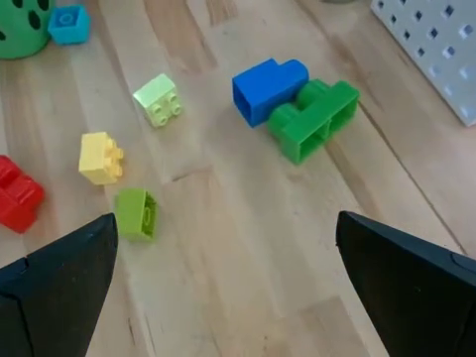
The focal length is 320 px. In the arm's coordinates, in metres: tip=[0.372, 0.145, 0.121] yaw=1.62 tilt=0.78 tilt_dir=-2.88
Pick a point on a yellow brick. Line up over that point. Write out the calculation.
Yellow brick: pixel (100, 158)
Spot straight below the gripper: (258, 274)
Offset right in the image ≈ -0.110 m
Offset up in the image ≈ 0.082 m
Image right, in the arm's axes = (cos(yaw), sin(yaw)) = (cos(1.62), sin(1.62)) = (-0.049, 0.999)
Image up, in the arm's axes = (-sin(yaw), cos(yaw)) = (-0.999, -0.049)
Move = offset right * image right + offset up * image up = -0.110 * (-0.049, 0.999) + 0.082 * (-0.999, -0.049) = (-0.077, -0.114) m
New position = tip + move = (0.372, 0.145) + (-0.077, -0.114) = (0.295, 0.031) m
Distance to move = sqrt((-0.077)^2 + (-0.114)^2) = 0.138 m
Lined up before the move (within 0.02 m)? 0.138 >= 0.02, so no
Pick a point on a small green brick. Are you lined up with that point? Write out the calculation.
Small green brick: pixel (137, 213)
Spot straight below the gripper: (258, 274)
Offset right in the image ≈ -0.078 m
Offset up in the image ≈ 0.037 m
Image right, in the arm's axes = (cos(yaw), sin(yaw)) = (cos(1.62), sin(1.62)) = (-0.049, 0.999)
Image up, in the arm's axes = (-sin(yaw), cos(yaw)) = (-0.999, -0.049)
Move = offset right * image right + offset up * image up = -0.078 * (-0.049, 0.999) + 0.037 * (-0.999, -0.049) = (-0.033, -0.080) m
New position = tip + move = (0.372, 0.145) + (-0.033, -0.080) = (0.339, 0.065) m
Distance to move = sqrt((-0.033)^2 + (-0.080)^2) = 0.087 m
Lined up (within 0.02 m)? 0.087 >= 0.02, so no
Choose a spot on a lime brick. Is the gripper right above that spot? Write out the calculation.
Lime brick: pixel (157, 100)
Spot straight below the gripper: (258, 274)
Offset right in the image ≈ -0.070 m
Offset up in the image ≈ 0.130 m
Image right, in the arm's axes = (cos(yaw), sin(yaw)) = (cos(1.62), sin(1.62)) = (-0.049, 0.999)
Image up, in the arm's axes = (-sin(yaw), cos(yaw)) = (-0.999, -0.049)
Move = offset right * image right + offset up * image up = -0.070 * (-0.049, 0.999) + 0.130 * (-0.999, -0.049) = (-0.126, -0.076) m
New position = tip + move = (0.372, 0.145) + (-0.126, -0.076) = (0.246, 0.069) m
Distance to move = sqrt((-0.126)^2 + (-0.076)^2) = 0.147 m
Lined up (within 0.02 m)? 0.147 >= 0.02, so no
